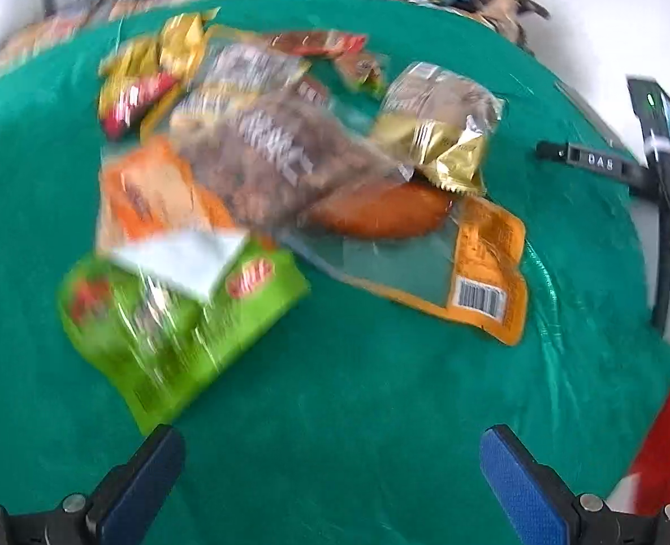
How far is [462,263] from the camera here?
0.586 ft

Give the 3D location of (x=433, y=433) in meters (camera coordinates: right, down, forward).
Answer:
(0.043, 0.068, 0.135)

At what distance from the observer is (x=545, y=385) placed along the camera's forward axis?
158 millimetres

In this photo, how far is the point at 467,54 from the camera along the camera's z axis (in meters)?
0.405

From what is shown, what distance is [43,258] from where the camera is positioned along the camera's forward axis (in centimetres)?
13.9

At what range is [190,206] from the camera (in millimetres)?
143

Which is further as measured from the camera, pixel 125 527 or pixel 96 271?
pixel 96 271

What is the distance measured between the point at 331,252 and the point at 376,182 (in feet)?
0.131

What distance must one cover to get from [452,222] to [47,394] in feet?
0.732

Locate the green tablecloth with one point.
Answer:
(354, 390)

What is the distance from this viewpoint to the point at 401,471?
4.87 inches

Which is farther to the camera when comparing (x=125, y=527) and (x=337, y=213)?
(x=337, y=213)

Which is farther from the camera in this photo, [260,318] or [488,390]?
[488,390]

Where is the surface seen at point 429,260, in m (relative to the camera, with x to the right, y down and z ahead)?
(0.049, -0.007, 0.177)

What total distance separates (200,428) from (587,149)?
321mm

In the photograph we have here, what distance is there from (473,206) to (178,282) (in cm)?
16.6

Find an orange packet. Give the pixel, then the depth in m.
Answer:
[145,192], 0.146 m

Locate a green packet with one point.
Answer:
(172, 323)

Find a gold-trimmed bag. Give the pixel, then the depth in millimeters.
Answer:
(439,119), 179 millimeters

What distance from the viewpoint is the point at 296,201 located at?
0.473 ft

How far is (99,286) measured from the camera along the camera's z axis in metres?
0.105

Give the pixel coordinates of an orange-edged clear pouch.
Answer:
[467,260]
